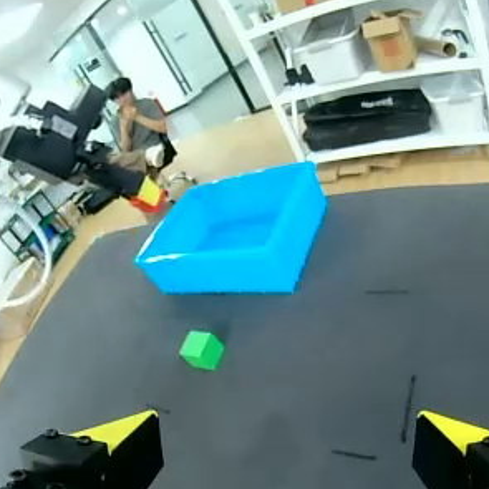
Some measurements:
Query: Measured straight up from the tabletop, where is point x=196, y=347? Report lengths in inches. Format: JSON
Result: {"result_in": 1.1}
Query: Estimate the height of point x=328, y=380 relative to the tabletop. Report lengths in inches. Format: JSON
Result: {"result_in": 0.0}
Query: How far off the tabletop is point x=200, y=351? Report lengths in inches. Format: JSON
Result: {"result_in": 1.0}
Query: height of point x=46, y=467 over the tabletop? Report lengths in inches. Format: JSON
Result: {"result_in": 8.7}
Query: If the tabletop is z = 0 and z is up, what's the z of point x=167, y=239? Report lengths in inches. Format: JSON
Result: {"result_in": 2.2}
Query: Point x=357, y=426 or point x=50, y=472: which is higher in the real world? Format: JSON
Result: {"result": "point x=50, y=472"}
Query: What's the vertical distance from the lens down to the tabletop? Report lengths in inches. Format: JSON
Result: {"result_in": 10.4}
